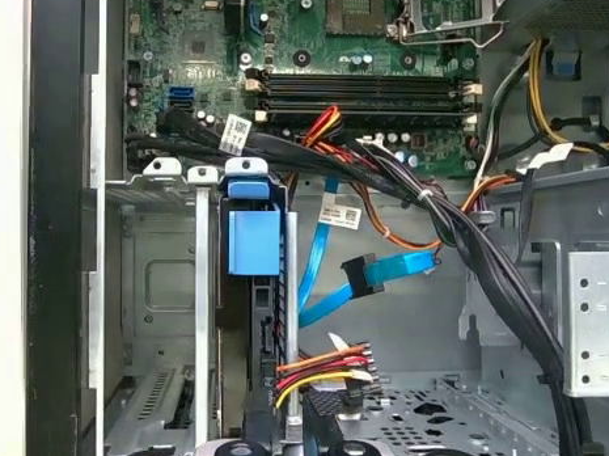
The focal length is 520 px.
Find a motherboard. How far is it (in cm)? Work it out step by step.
Position in the image: (276, 11)
Opposite edges: (129, 37), (472, 37)
Span in pixels = 472 − 129 = 343 px
True span ≈ 23.5 cm
Depth = focal length × true span / span in pixels = 520 × 23.5 / 343 = 35.6 cm
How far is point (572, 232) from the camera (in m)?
0.27
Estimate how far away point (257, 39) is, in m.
0.36
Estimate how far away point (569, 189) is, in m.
0.27
